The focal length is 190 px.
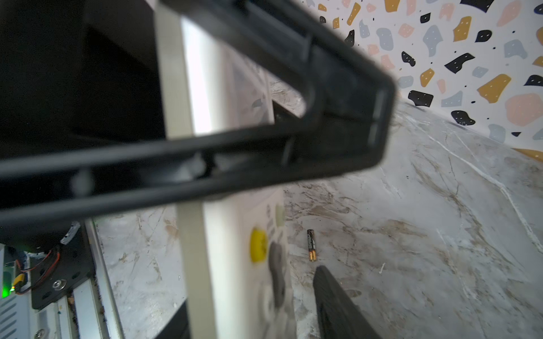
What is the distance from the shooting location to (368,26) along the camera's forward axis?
1.705 feet

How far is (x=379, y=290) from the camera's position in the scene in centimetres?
25.7

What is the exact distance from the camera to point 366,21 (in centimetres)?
51.8

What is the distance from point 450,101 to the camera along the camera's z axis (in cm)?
46.8

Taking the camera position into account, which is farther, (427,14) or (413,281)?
(427,14)

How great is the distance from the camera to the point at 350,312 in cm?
6.5

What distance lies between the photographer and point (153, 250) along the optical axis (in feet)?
0.985

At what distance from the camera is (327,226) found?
1.028 ft

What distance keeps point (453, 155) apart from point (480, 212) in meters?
0.124

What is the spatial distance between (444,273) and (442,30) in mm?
468

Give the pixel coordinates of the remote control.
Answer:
(217, 258)

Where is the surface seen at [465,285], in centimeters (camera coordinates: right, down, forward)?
(26.8, 14.9, 25.8)

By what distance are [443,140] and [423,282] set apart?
310 mm

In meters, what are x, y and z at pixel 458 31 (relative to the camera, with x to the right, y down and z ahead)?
(0.404, -0.270, 0.404)

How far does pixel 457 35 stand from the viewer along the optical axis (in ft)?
1.333

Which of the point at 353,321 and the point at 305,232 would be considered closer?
the point at 353,321

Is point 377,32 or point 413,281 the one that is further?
point 377,32

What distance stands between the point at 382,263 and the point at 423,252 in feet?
0.219
